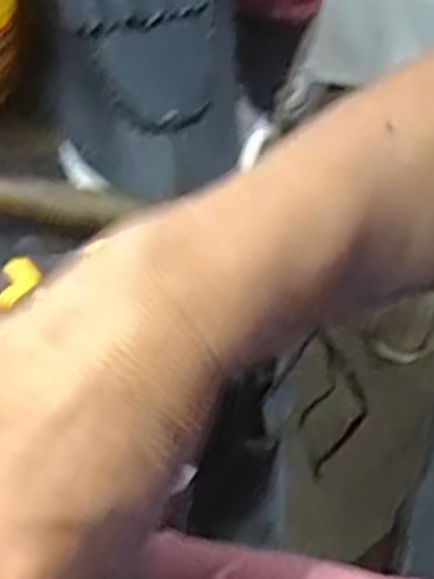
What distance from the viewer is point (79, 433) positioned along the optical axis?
22.2 cm

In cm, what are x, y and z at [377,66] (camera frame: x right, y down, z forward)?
(20.0, -27.8, 112.4)

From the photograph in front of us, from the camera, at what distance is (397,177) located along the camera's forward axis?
0.29 meters

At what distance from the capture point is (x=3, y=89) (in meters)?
0.51

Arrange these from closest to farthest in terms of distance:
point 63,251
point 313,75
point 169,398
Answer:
point 169,398, point 63,251, point 313,75

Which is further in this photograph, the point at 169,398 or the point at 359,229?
the point at 359,229

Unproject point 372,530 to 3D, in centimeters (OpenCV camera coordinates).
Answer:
(19.2, 29.8, 115.7)

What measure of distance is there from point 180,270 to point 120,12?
0.29 metres

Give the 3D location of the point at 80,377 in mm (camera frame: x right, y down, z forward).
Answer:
(-35, 22, 230)

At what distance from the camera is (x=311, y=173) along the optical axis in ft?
0.91

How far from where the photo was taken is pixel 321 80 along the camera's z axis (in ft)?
3.75

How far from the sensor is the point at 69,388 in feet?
0.75

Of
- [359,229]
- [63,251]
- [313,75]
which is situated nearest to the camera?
[359,229]

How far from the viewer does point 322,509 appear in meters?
1.15

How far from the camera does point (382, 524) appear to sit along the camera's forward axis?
3.796 feet

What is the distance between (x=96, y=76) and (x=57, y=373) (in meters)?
0.30

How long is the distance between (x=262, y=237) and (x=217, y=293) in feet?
0.08

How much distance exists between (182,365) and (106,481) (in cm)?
3.9

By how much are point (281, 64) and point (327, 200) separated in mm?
357

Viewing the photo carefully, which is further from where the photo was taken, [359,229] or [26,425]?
[359,229]

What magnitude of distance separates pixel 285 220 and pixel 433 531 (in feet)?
1.45

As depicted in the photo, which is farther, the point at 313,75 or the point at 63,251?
the point at 313,75

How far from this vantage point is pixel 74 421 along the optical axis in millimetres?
223
